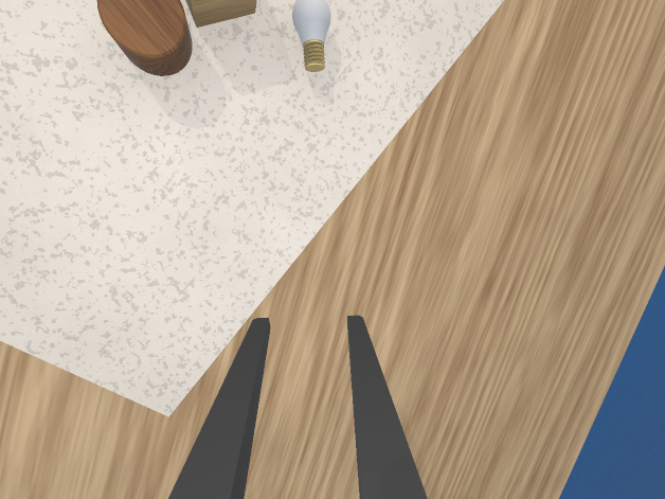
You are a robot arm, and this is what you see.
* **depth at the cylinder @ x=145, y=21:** 0.135 meters
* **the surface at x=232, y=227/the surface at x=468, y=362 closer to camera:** the surface at x=232, y=227
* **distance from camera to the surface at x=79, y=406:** 0.177 meters
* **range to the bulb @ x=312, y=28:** 0.164 meters
